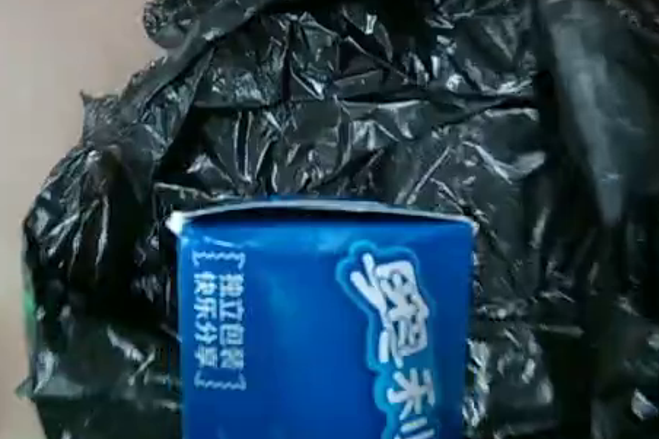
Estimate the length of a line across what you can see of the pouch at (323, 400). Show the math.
Real span: about 4.4 cm
Edge pixels: (182, 400), (461, 400)
Apparent span = 461 - 182 = 279 px
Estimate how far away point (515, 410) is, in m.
0.27
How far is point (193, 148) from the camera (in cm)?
30.4
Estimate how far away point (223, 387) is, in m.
0.09
